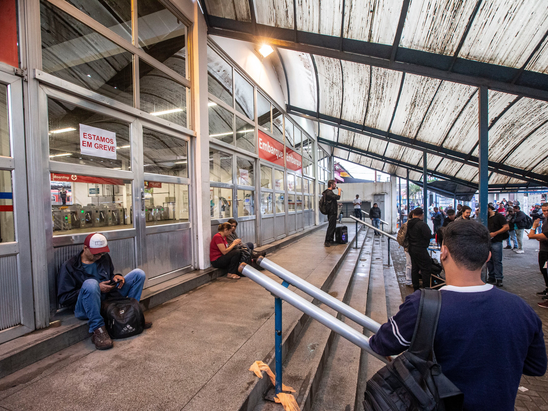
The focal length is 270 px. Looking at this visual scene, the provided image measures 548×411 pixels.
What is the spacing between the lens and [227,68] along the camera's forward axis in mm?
5904

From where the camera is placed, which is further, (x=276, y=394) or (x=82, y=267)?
(x=82, y=267)

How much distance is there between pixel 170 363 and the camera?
86.4 inches

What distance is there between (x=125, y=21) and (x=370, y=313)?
5384 mm

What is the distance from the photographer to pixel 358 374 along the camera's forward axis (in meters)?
2.60

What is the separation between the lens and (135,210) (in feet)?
11.7

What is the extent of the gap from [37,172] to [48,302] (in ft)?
3.96

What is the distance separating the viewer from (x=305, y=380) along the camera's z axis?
2154mm

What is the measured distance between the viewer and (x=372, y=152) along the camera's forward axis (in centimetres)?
1250

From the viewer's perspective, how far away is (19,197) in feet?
7.97

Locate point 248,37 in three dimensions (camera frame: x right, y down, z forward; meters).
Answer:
(-0.48, -3.23, 5.29)

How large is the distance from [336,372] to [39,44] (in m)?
4.13

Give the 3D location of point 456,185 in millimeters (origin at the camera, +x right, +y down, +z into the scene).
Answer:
(9692, -1084, 14349)

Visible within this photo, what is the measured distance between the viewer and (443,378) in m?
0.95

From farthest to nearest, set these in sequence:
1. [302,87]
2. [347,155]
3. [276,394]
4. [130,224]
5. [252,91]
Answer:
[347,155] > [302,87] > [252,91] > [130,224] > [276,394]

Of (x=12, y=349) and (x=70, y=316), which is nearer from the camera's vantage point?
(x=12, y=349)

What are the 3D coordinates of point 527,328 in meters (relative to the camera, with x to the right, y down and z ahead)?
(0.98, 0.47, 1.04)

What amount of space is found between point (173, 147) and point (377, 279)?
196 inches

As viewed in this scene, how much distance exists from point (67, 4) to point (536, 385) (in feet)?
19.8

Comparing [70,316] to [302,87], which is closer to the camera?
[70,316]

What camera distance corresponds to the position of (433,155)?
1028 centimetres

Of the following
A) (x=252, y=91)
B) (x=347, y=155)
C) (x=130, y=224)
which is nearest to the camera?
(x=130, y=224)

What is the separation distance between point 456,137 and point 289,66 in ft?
16.5
